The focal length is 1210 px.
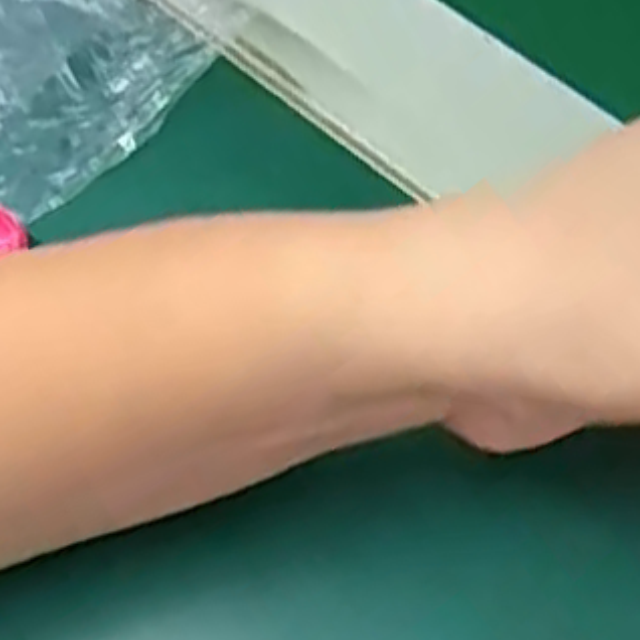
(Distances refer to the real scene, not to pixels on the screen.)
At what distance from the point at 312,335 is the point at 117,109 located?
0.466 ft

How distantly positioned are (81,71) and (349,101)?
0.229 feet

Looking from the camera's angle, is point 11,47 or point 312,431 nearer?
point 312,431

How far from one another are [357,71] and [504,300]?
14.1 cm

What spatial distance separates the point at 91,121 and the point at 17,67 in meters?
0.024

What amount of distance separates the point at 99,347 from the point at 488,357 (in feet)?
0.211

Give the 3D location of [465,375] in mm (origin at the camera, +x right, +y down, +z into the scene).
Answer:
(24, 9, 198)

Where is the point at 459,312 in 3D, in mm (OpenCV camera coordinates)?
(23, -1, 198)

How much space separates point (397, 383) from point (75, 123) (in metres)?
0.153

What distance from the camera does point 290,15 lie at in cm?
30.5

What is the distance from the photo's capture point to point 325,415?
0.215 meters

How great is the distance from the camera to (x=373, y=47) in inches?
12.56

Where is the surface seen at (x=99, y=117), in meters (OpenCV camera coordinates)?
(-0.056, -0.051, 0.322)

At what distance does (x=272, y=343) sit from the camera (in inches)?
7.94

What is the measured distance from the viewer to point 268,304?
203mm

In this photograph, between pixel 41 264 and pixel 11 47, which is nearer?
pixel 41 264

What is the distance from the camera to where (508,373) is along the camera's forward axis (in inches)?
7.75

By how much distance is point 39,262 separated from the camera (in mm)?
219

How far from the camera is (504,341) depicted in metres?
0.196

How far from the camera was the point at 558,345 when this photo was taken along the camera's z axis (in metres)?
0.194
